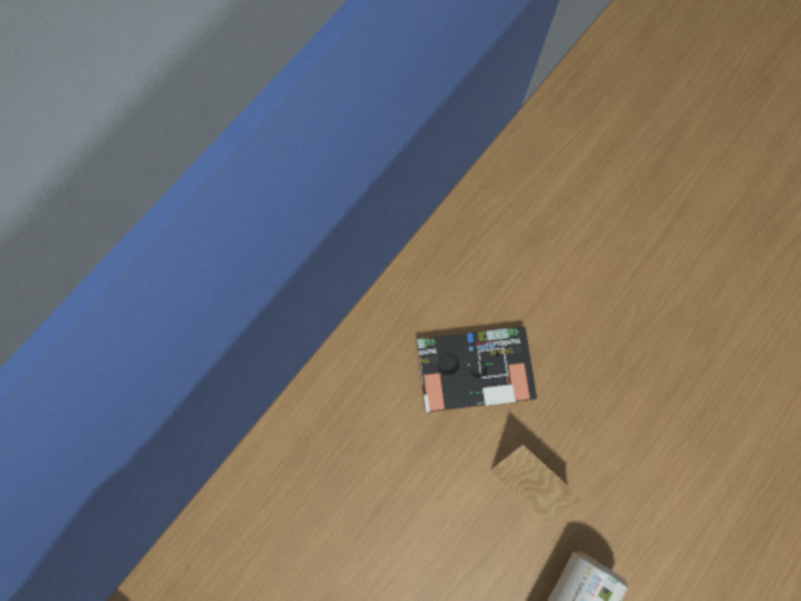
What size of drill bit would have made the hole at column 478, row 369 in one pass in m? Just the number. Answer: 0.02
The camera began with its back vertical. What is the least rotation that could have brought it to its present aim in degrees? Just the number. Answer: 78
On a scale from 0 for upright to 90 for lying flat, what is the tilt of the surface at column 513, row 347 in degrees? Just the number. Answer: 90
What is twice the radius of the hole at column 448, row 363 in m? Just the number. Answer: 0.02
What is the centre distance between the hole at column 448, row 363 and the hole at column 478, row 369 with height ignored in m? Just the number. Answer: 0.03
